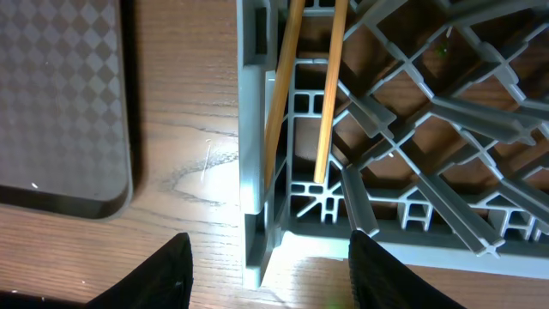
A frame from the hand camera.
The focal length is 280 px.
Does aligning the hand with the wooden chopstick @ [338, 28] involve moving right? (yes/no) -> yes
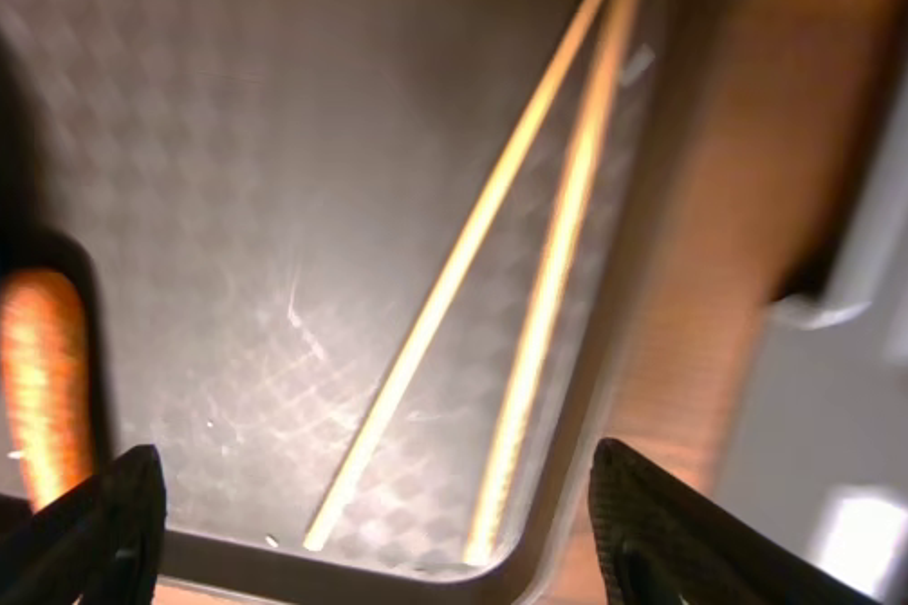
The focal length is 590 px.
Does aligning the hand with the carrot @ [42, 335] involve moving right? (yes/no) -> no
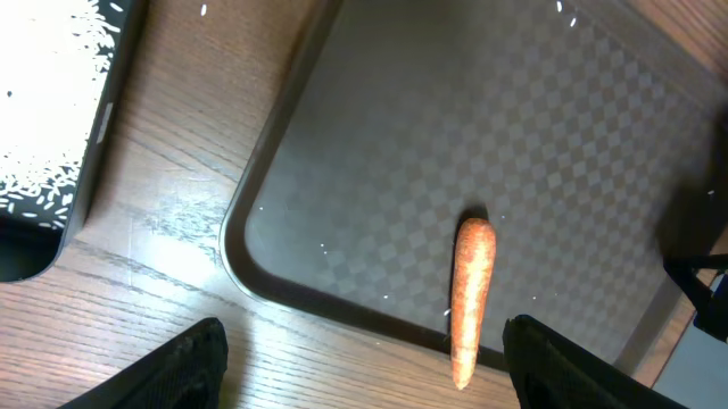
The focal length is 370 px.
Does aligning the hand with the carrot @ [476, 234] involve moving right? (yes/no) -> yes
